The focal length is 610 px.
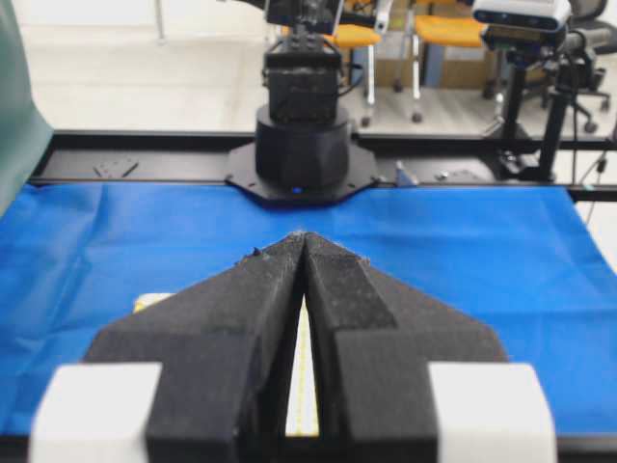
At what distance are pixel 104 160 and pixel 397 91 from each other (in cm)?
291.9

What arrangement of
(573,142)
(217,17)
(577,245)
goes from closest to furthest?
1. (577,245)
2. (573,142)
3. (217,17)

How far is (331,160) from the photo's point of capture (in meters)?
0.777

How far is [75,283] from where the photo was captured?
639 mm

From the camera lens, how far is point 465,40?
2.970m

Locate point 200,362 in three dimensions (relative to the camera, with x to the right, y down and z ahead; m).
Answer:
(-0.012, 0.016, 0.074)

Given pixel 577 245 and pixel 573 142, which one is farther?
pixel 573 142

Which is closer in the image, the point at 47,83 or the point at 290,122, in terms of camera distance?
the point at 290,122

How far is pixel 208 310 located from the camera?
0.297 ft

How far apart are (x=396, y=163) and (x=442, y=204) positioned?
0.137 meters

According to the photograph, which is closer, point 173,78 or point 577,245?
point 577,245

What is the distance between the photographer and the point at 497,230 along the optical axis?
0.732 metres

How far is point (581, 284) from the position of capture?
64.1 cm

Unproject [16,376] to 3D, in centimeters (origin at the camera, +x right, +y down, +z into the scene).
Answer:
(-24.2, 12.8, 52.5)

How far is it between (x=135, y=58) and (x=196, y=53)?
0.419m

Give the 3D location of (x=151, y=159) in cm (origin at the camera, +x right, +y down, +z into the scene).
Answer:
(-21.6, -10.1, 90.8)

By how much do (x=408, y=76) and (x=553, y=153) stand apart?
2817mm

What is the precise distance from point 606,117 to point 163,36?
2955 millimetres

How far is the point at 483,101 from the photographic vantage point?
3.488 meters

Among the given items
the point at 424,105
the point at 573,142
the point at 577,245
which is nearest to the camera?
the point at 577,245

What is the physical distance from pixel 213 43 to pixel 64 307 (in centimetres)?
419.1

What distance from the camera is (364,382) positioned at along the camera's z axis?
0.072m

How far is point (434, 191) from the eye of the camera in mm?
816
